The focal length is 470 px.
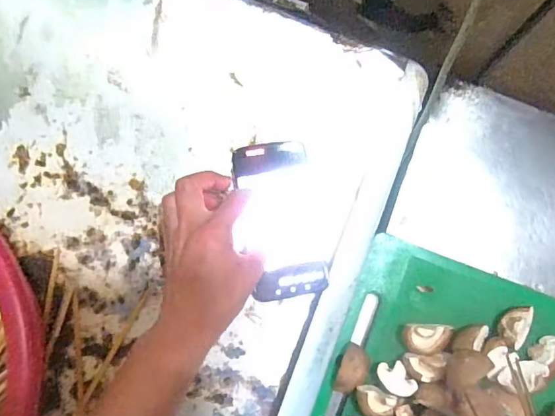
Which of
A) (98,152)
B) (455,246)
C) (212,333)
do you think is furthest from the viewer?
(455,246)

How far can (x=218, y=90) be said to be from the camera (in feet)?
1.722

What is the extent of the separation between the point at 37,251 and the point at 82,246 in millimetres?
43

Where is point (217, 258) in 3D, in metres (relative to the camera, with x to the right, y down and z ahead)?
(-0.051, 0.045, 0.418)

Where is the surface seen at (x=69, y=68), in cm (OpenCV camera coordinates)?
(-21.5, -14.5, 52.9)

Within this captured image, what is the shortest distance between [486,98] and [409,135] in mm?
157

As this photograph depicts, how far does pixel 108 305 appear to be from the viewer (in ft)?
1.617

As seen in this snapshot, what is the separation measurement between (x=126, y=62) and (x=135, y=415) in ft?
1.181

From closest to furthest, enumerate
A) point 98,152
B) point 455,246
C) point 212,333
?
1. point 212,333
2. point 98,152
3. point 455,246

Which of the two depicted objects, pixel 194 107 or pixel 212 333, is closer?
pixel 212 333

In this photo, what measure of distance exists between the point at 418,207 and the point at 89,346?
1.383ft

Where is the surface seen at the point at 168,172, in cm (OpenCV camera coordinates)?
(-11.3, -3.6, 51.1)

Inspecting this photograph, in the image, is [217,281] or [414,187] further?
[414,187]

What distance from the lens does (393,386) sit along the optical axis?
51.1cm

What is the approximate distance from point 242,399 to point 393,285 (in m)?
0.218

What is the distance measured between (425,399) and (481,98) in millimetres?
388

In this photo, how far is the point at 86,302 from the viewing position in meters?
0.491

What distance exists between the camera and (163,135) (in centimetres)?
51.8

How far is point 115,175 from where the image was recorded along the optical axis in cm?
51.2

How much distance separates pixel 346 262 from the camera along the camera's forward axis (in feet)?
1.619

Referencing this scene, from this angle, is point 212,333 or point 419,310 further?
point 419,310

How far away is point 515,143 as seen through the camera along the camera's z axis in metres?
0.590

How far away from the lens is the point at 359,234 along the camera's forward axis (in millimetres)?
507
